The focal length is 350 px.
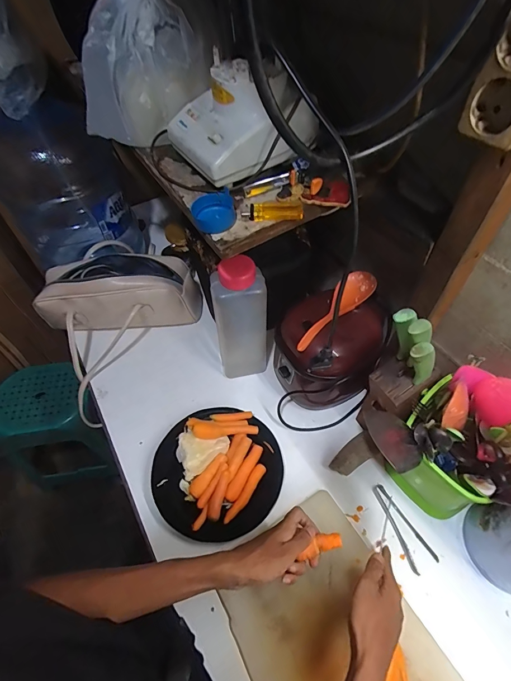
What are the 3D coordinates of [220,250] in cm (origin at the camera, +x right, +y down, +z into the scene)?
(-4.4, -11.4, 43.8)

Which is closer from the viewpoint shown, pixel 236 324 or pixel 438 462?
pixel 438 462

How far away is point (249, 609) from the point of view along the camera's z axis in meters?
0.51

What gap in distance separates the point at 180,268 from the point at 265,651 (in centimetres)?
70.0

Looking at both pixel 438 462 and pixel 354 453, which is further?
pixel 354 453

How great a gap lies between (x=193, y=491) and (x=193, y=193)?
0.48 m

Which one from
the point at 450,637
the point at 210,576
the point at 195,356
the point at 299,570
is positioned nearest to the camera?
the point at 210,576

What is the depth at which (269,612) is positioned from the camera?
50.8 cm

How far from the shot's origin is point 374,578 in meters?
0.44

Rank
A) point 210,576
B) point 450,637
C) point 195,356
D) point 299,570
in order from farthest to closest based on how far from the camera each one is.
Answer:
point 195,356
point 450,637
point 299,570
point 210,576

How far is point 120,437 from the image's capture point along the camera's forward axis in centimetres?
69.7

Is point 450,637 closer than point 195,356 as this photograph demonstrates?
Yes

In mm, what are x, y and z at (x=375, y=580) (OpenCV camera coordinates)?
(152, 302, 435)

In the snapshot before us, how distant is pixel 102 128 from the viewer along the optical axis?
64.3 centimetres

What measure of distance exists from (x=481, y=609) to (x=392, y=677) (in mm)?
171

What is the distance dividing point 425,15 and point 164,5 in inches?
14.90

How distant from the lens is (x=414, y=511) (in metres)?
0.59

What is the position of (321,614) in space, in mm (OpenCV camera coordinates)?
(96, 397, 502)

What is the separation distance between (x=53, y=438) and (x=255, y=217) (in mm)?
1090

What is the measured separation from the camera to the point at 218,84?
453 mm

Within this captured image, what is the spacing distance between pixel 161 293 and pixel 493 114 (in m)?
0.62

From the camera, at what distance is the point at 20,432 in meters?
1.12

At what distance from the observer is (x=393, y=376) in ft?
1.76
